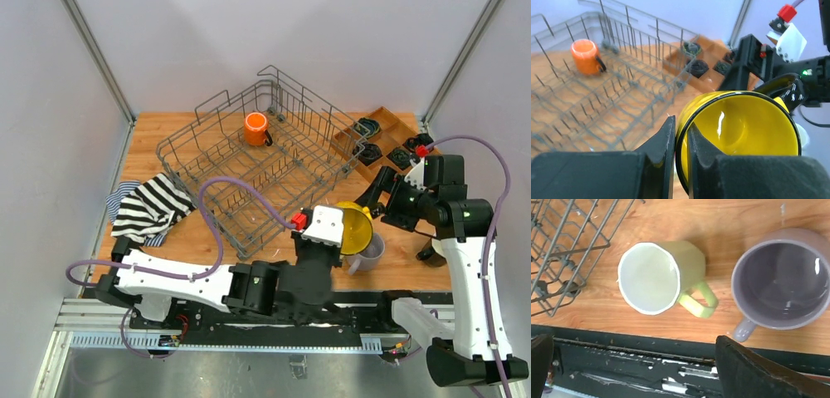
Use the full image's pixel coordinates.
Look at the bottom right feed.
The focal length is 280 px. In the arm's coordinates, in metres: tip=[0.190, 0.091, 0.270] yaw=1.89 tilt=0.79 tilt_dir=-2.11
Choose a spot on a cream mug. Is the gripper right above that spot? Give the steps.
Cream mug: at (657, 277)
Where the gripper would land: (729, 284)
Error right in the picture ≈ -0.109 m
Error up in the picture ≈ -0.010 m (measured parallel to the ground, though from here the point appears above the landing spot)
Picture right, in the arm's axes = (cos(yaw), sin(yaw)) = (cos(1.89), sin(1.89)) = (-0.314, 0.949)
Picture up, in the arm's axes = (-sin(yaw), cos(yaw)) = (-0.949, -0.314)
Move = error right · picture right + error up · picture up = -0.109 · (-0.314, 0.949) + (-0.010) · (-0.949, -0.314) = (0.044, -0.100) m
Target = tip + move = (0.190, 0.091) + (0.044, -0.100) = (0.234, -0.009) m
Length of the move = √(0.044² + (-0.100)²) = 0.109 m
Lined up (within 0.02 m)? 0.109 ≥ 0.02, so no
